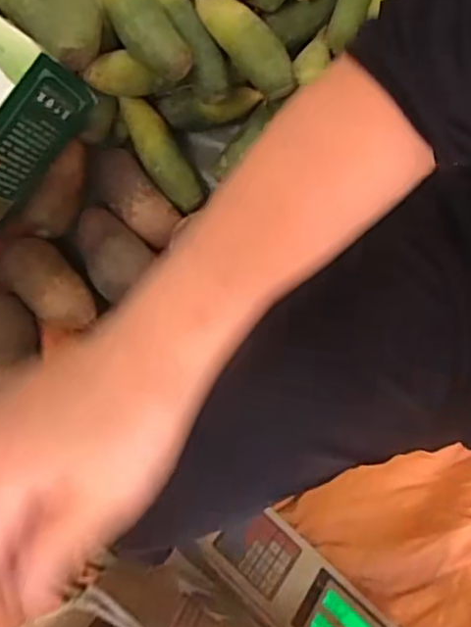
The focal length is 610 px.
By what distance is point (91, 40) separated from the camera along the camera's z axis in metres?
0.65

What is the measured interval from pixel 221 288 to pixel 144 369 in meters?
0.05

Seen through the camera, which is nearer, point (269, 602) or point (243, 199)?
point (243, 199)

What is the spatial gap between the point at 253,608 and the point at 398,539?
18.2cm

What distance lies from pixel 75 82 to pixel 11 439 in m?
0.53

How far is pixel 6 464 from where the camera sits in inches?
9.46

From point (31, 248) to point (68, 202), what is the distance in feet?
0.24

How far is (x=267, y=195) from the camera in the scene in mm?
270

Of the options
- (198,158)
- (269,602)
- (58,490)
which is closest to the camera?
(58,490)

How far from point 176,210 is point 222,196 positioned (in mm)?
512

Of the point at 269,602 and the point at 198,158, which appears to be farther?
the point at 198,158

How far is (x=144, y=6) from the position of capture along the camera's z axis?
67.3cm

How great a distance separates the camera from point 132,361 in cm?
24.9

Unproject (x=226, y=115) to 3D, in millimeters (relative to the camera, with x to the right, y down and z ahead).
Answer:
(-12, -261, 772)

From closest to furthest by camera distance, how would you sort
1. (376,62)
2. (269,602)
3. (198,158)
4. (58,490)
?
(58,490) → (376,62) → (269,602) → (198,158)

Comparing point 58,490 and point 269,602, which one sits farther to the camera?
point 269,602

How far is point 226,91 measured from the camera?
2.311 ft

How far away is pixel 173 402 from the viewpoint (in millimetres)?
253

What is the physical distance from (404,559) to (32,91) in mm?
634

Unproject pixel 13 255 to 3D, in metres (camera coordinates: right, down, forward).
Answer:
(-0.268, -0.074, 0.745)

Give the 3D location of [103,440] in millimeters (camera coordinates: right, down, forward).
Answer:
(-51, 47, 245)

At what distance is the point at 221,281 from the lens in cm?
26.0

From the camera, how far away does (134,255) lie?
0.73m
